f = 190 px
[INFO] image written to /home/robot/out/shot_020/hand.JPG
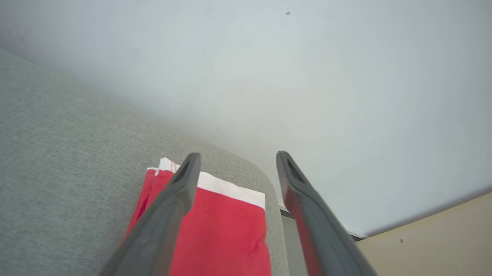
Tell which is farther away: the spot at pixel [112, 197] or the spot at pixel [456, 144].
the spot at pixel [456, 144]
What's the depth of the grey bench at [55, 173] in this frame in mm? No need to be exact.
158 mm
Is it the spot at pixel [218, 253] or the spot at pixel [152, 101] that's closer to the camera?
the spot at pixel [218, 253]
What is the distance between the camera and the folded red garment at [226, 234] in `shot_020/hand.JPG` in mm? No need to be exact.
179 mm
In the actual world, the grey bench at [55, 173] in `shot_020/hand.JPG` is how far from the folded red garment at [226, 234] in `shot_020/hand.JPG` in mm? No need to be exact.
164 mm
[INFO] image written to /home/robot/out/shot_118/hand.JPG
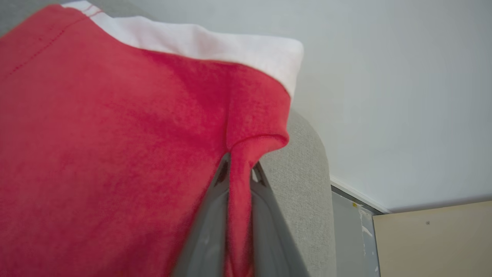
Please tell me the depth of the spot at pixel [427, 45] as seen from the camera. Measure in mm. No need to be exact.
284 mm
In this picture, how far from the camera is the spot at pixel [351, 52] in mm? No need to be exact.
315 mm
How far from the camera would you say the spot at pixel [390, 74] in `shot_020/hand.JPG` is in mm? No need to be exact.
365 mm
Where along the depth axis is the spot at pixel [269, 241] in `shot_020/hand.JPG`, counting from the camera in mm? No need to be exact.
249 mm
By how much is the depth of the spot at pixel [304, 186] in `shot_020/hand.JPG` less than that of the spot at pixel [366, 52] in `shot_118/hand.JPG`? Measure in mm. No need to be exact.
228 mm
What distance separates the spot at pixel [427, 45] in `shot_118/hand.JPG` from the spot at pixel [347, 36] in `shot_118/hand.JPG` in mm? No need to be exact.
126 mm
